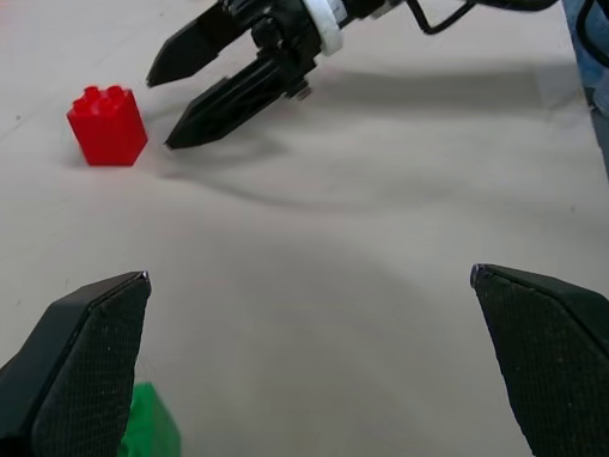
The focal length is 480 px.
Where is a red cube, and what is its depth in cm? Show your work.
Location: (107, 122)
Opposite edges: (93, 86), (122, 165)
Size in the image = √((122 - 93)² + (165 - 86)²) = 84 px
Actual size ≈ 4.7 cm
Depth = focal length × actual size / size in the image = 480 × 4.7 / 84 = 26.9 cm
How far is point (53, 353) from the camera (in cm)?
6.6
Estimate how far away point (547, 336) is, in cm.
7.6
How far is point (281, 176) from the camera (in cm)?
26.1
